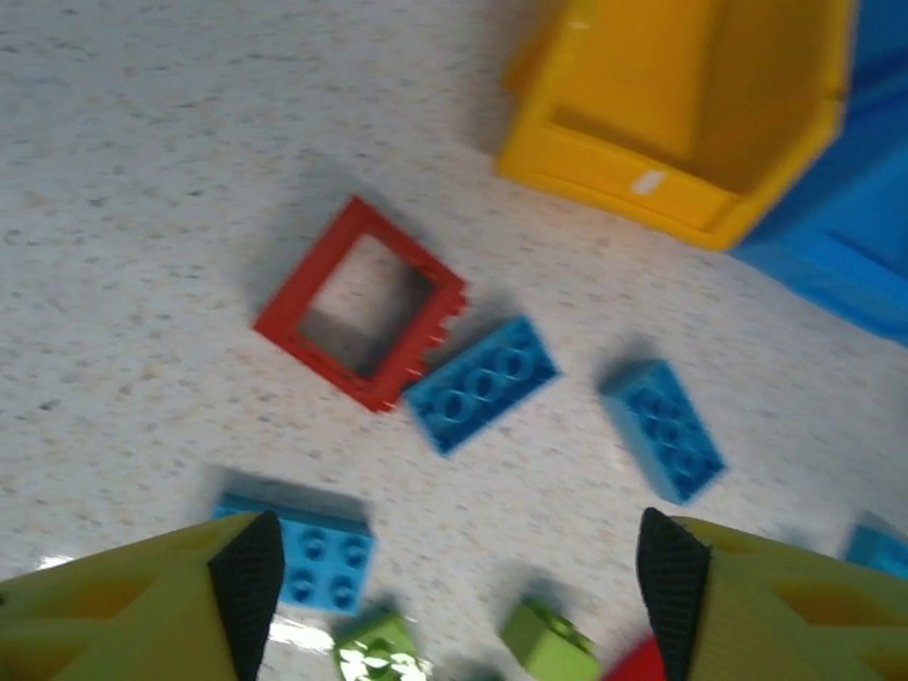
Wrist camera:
the blue bin @ column 833, row 241 L/R of the gripper	right
the small green brick @ column 549, row 649 height off gripper centerline, wrist view (centimeters; count up as positive)	-14.5
the light blue brick @ column 650, row 410 distance from fingertips (centimeters)	19.1
fingertip approach offset of the small green brick @ column 549, row 649 (centimeters)	7.8
the small green brick @ column 549, row 649 L/R of the gripper	right
forward distance from the gripper tips along the gripper's axis to the blue bin @ column 833, row 241 (centimeters)	17.2
